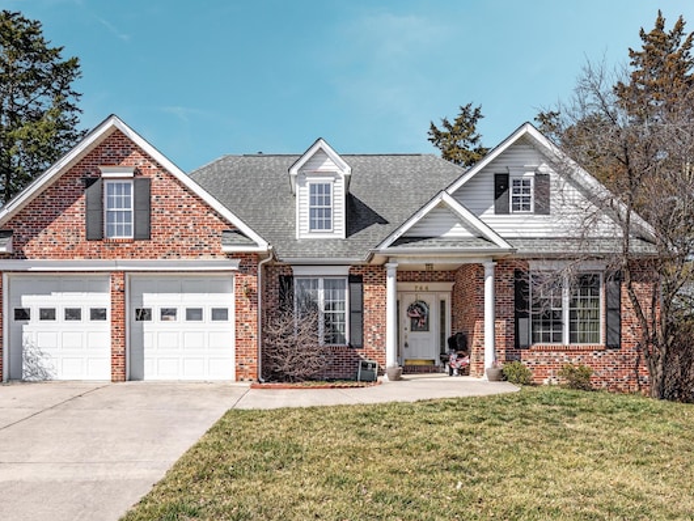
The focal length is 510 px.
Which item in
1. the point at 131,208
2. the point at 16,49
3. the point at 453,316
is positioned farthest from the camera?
the point at 16,49

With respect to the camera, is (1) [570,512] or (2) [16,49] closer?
(1) [570,512]

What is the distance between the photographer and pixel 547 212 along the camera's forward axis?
15152 millimetres

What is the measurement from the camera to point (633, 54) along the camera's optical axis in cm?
3275

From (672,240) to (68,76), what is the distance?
31.4 meters

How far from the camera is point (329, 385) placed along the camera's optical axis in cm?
1260

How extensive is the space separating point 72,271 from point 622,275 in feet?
48.2

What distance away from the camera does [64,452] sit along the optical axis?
22.1 feet

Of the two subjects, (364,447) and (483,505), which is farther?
(364,447)

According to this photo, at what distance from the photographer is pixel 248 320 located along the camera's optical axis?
12920 mm

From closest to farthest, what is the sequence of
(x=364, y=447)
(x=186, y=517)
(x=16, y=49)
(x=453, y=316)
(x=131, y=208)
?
(x=186, y=517), (x=364, y=447), (x=131, y=208), (x=453, y=316), (x=16, y=49)

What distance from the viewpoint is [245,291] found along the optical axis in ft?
42.5

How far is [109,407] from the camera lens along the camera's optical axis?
9.57m

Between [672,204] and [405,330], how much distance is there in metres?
7.80

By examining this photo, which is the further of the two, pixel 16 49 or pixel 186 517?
pixel 16 49

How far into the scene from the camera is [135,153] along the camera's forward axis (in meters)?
13.0

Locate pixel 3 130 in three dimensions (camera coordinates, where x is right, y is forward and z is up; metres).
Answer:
(-18.18, 26.56, 6.89)

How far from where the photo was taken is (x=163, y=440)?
7.32m

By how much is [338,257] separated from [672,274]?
28.7 ft

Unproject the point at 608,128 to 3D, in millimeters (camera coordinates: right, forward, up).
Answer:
(6454, 13101, 3252)

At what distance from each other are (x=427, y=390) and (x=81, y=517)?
856cm

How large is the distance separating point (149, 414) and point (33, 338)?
19.2 ft

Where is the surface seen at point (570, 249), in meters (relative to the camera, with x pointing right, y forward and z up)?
(6.06, 14.27, 0.30)
